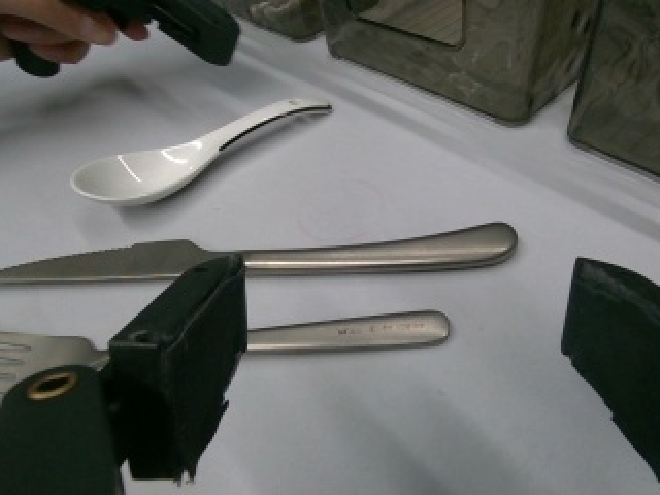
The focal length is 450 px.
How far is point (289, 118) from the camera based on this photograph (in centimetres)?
25.8

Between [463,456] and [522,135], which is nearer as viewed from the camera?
[463,456]

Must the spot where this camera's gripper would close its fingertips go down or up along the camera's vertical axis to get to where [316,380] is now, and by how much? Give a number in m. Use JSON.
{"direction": "down", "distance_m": 0.038}

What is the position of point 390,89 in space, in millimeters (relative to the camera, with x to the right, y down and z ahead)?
(36, -91, 257)

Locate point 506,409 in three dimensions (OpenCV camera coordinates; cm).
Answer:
(5.3, 4.8, 13.0)

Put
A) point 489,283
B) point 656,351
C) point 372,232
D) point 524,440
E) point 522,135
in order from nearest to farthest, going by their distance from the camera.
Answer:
point 656,351 → point 524,440 → point 489,283 → point 372,232 → point 522,135

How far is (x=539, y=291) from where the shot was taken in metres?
0.153

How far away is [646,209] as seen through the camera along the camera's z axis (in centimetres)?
16.6

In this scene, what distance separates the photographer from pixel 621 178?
179 mm

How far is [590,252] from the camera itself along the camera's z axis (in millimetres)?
159

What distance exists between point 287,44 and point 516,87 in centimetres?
18.3

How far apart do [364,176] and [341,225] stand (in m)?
0.033

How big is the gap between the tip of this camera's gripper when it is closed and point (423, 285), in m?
0.057

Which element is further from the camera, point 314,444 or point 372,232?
point 372,232

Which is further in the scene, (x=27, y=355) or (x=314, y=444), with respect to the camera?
(x=27, y=355)

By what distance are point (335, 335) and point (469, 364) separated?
0.046 meters

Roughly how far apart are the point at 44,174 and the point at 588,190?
28.7 cm

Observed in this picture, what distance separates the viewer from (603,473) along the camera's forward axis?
0.114 metres

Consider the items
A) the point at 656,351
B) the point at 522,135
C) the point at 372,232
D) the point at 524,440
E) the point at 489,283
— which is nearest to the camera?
the point at 656,351

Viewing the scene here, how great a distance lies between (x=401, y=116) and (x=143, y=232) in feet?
0.467

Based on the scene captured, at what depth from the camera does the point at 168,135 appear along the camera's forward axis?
10.68 inches

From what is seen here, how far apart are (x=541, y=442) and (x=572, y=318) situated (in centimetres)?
5.1

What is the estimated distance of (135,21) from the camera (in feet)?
0.847

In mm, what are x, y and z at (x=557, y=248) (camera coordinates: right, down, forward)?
(86, 0, 163)

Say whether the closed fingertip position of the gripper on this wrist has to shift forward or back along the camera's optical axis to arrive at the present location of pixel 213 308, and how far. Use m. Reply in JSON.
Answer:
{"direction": "back", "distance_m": 0.034}

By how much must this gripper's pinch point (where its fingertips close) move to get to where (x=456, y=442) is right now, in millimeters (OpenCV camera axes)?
(20, 50, 16)

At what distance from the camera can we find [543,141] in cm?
20.3
